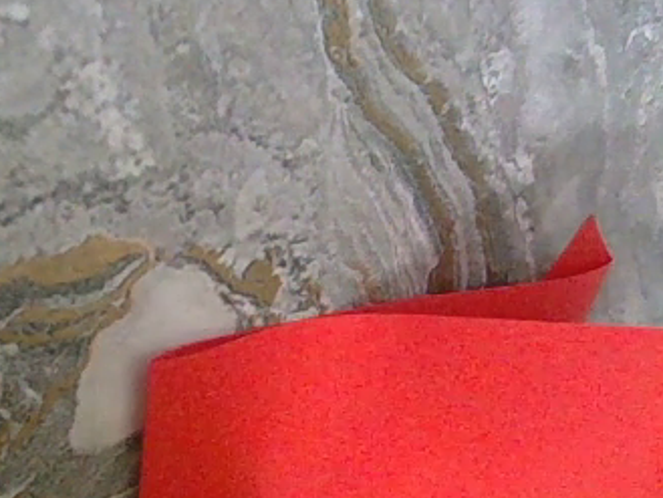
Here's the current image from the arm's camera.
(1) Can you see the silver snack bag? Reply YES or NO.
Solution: NO.
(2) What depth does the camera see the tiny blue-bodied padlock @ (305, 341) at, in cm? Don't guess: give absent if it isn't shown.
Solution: absent
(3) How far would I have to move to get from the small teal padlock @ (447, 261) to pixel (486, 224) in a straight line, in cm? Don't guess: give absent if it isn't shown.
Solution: absent
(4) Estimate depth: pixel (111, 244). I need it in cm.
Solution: 6.7
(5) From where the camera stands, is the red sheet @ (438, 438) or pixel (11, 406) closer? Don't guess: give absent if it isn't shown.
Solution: pixel (11, 406)
